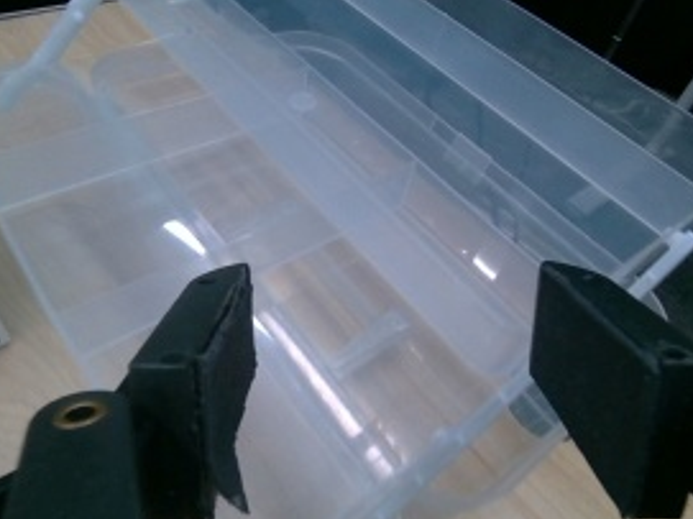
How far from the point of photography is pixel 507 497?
0.29 meters

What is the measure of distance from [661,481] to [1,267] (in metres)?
0.36

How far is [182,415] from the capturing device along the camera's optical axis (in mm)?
69

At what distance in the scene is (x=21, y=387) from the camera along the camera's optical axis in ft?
0.95

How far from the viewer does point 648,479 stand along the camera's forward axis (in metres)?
0.07

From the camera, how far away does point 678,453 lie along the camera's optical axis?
0.07 meters

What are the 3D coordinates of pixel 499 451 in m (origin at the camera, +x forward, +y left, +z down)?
(0.308, -0.085, 0.107)

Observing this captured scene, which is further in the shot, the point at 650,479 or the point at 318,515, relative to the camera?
the point at 318,515

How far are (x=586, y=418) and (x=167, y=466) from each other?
0.06m

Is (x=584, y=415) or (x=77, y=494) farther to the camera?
(x=584, y=415)

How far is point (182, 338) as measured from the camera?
2.91 inches

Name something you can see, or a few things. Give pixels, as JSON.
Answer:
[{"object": "tray", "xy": [318, 213]}]

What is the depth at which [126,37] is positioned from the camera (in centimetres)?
51.9

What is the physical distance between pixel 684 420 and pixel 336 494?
0.23 meters

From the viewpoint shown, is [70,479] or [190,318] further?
[190,318]

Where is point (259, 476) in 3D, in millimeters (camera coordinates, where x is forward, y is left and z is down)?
(271, 42, 106)

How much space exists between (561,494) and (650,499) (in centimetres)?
25.5

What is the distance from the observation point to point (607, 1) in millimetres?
1667
